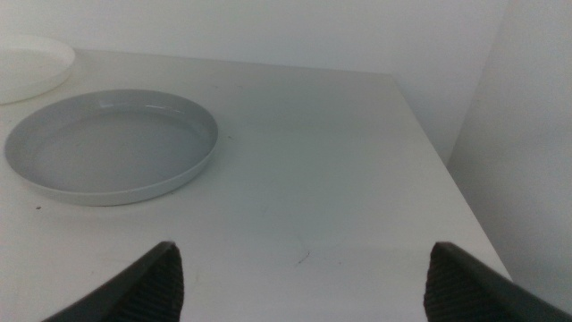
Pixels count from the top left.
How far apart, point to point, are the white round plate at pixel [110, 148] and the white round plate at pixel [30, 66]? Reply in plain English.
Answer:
About 24 cm apart.
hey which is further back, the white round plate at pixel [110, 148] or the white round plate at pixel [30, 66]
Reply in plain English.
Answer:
The white round plate at pixel [30, 66] is deeper.
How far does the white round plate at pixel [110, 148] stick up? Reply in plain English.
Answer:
It stands 2 cm high.
